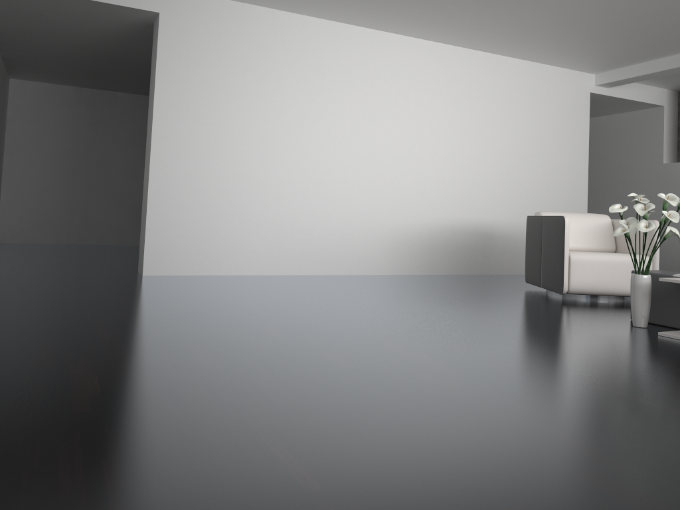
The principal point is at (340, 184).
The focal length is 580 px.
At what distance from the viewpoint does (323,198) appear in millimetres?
5684

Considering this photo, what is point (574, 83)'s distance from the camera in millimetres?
7194

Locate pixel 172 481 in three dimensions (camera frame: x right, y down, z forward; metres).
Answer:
(-0.35, 0.63, 1.24)

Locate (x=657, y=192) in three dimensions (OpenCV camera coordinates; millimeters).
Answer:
(4301, 100, 7914)

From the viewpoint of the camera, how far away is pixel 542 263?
4.92 meters

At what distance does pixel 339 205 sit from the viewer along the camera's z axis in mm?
5758

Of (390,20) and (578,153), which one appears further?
(578,153)

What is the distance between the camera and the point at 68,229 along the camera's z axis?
833 cm

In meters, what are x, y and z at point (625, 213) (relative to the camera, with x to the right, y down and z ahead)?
(4.07, 0.41, 8.35)

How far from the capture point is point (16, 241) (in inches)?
317

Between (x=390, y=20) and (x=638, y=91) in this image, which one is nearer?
(x=390, y=20)

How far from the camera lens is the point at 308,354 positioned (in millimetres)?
2407

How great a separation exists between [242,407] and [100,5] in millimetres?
4263

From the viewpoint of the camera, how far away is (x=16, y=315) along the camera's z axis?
9.74 ft

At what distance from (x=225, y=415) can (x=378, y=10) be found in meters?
4.48

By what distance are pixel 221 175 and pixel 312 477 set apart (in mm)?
4165

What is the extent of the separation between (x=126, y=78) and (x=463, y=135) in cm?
444

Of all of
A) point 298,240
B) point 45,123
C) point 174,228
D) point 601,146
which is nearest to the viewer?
point 174,228

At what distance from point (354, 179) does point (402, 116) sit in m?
0.87

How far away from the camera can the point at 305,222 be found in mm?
5600

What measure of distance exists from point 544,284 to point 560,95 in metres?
3.09

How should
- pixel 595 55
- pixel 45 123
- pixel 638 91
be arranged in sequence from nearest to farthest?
pixel 595 55 < pixel 638 91 < pixel 45 123

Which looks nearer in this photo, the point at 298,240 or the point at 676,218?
the point at 676,218
